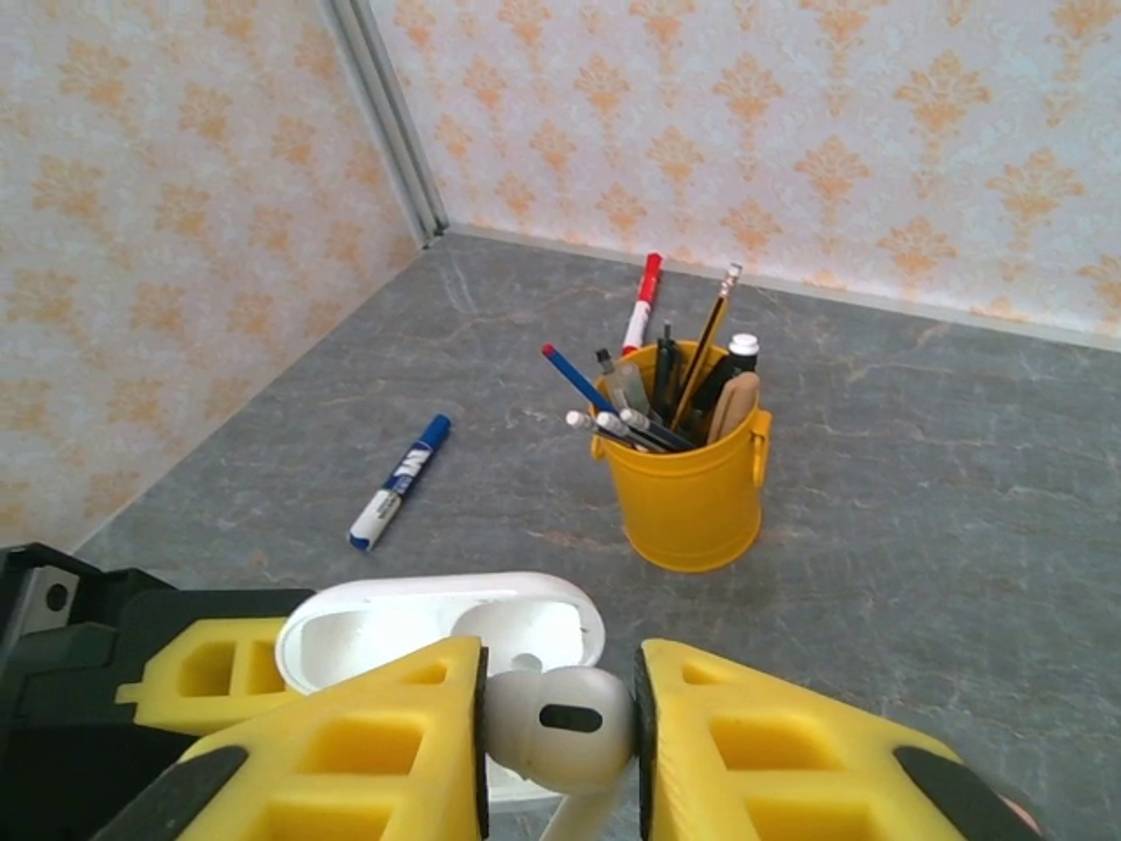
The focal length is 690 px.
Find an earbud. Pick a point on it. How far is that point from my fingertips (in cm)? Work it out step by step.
Where the fingertips would meet: pixel (570, 672), depth ~ 9.3 cm
Earbud: pixel (557, 726), depth ~ 8.8 cm
Forward = object depth - fingertip depth = 8.8 - 9.3 = -0.5 cm
Right of the fingertips ~ -0.2 cm
Down from the fingertips ~ 0.5 cm
Straight-line distance = sqrt(forward**2 + right**2 + down**2) = sqrt((-0.5)**2 + (-0.2)**2 + 0.5**2) = 0.7 cm
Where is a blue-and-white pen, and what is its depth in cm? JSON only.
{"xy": [387, 500], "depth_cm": 51.5}
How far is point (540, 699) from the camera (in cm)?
8.8
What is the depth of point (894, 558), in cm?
41.4
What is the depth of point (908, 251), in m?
0.566
